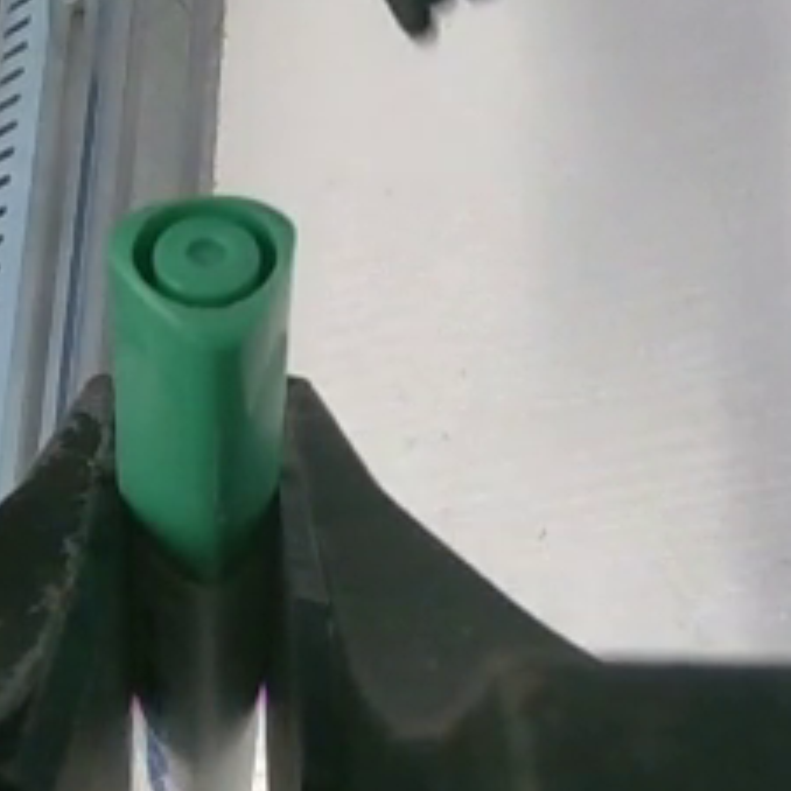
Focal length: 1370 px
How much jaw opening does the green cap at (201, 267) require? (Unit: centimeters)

1.1

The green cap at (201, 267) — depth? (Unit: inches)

3.4

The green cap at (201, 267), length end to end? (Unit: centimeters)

2.6

